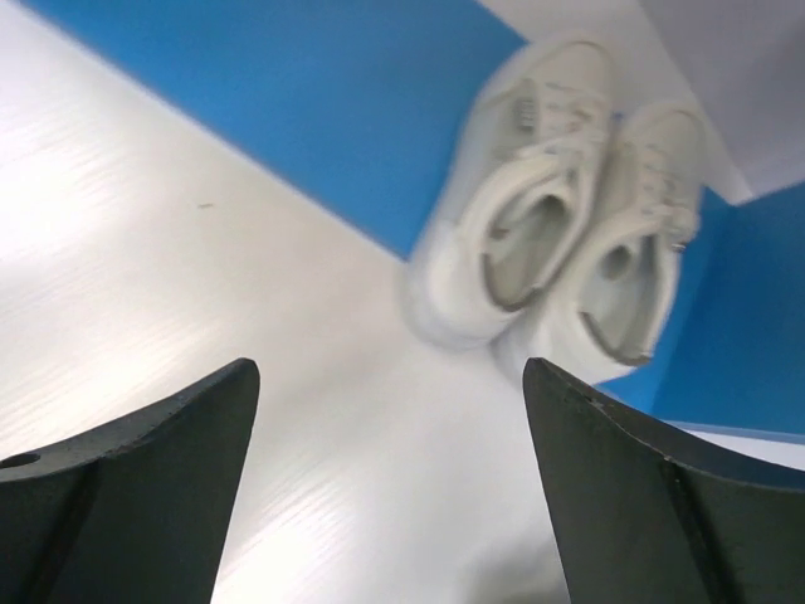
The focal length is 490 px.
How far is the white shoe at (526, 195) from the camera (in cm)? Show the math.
True size ≈ 8.8 cm
Edges: (453, 166), (588, 221)
Size in the image = sqrt((588 - 453)^2 + (221 - 166)^2) = 146 px
Distance = focal length * true size / size in the image = 490 * 8.8 / 146 = 29.5 cm
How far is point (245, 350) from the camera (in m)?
0.294
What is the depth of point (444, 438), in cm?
32.1
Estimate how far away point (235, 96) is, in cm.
30.4
